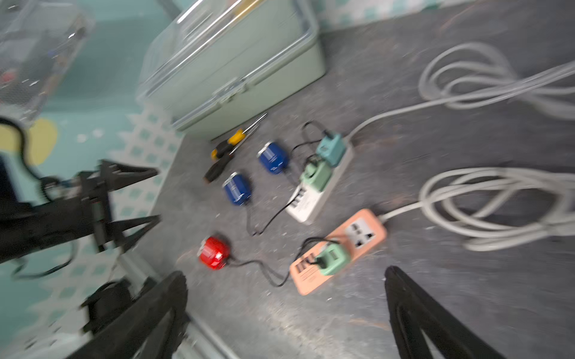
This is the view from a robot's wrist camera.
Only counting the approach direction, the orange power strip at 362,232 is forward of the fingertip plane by 17 centimeters.
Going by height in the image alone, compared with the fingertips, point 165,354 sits lower.
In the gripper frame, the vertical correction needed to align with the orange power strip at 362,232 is 12 centimeters down.
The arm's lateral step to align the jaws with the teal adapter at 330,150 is 7 centimeters to the right.
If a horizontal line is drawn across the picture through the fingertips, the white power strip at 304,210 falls above it.
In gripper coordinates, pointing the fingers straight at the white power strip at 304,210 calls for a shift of 4 centimeters to the right and 13 centimeters down.
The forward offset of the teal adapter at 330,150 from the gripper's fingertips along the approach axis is 24 centimeters.
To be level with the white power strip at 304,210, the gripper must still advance 23 centimeters.
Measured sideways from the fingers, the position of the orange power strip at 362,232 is 12 centimeters to the right.
